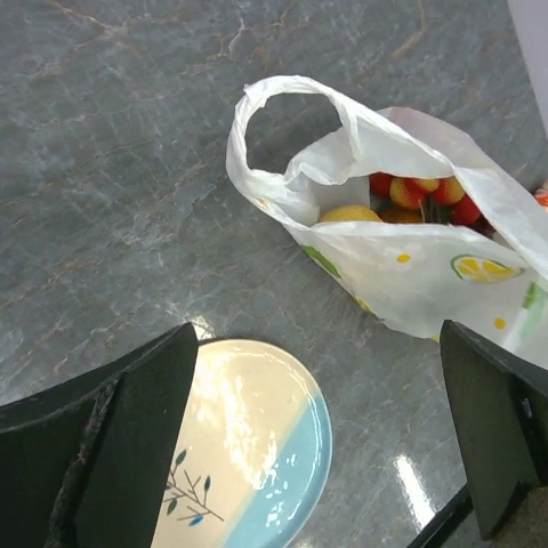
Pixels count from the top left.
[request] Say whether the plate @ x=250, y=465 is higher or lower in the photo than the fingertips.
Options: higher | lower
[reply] lower
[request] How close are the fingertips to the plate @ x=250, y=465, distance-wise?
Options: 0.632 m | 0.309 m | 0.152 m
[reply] 0.309 m
